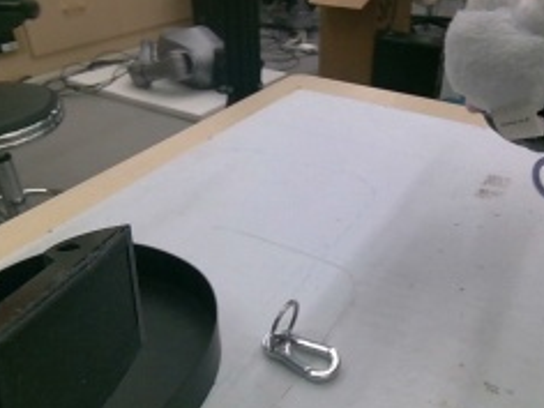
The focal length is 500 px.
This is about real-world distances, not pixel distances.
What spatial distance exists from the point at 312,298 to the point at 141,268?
0.381 ft

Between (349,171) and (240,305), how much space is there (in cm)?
20.7

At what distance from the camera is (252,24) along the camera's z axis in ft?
4.709

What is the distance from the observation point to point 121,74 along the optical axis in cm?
264.0

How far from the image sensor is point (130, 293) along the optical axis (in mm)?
90

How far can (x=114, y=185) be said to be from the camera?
0.502 meters

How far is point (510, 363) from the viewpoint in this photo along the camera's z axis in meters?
0.280

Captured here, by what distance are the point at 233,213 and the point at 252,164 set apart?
0.089 m

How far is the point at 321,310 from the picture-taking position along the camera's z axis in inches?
12.75

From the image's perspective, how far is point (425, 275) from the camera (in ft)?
1.151

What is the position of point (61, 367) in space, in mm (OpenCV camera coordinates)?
(-28, 22, 69)

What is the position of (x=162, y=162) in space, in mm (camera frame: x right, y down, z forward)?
(-114, -44, 547)

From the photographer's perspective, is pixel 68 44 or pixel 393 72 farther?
pixel 68 44

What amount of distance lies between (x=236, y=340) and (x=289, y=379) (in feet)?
0.143

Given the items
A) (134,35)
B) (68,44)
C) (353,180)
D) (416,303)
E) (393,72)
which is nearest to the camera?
(416,303)

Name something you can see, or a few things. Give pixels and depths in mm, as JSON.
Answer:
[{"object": "clip", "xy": [300, 349], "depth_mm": 294}]

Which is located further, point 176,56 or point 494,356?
point 176,56

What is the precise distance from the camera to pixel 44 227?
1.440ft
